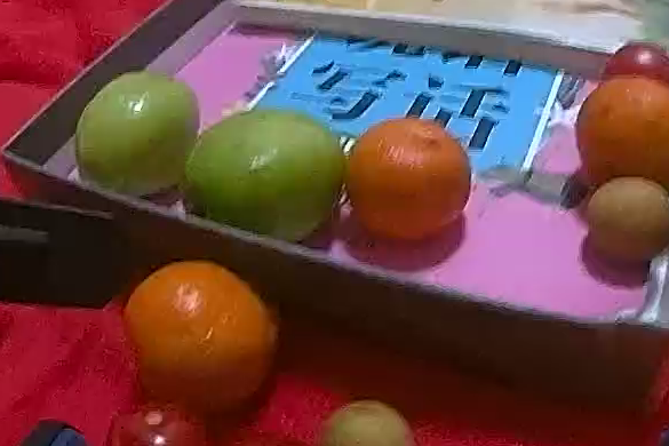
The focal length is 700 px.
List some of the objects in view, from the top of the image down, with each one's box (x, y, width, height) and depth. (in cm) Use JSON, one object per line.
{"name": "green fruit", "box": [77, 72, 122, 125], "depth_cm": 21.9}
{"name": "green fruit", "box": [184, 109, 161, 132], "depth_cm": 19.6}
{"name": "orange fruit", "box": [347, 119, 125, 122], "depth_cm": 20.1}
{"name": "orange fruit", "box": [125, 262, 153, 153], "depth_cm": 17.0}

